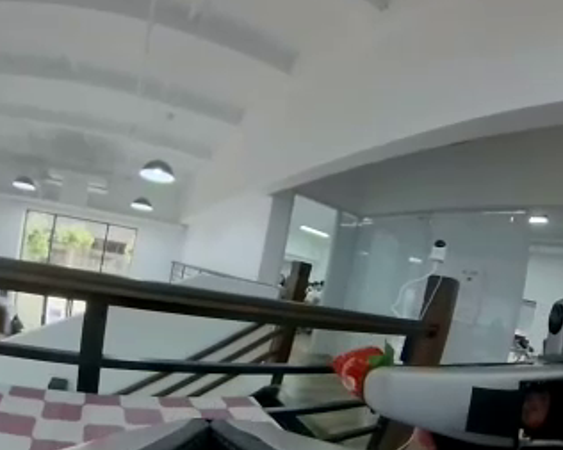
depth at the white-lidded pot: No white-lidded pot in view
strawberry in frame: Yes
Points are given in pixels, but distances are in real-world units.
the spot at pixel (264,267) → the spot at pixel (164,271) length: 2.77 meters
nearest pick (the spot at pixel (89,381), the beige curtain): Not found
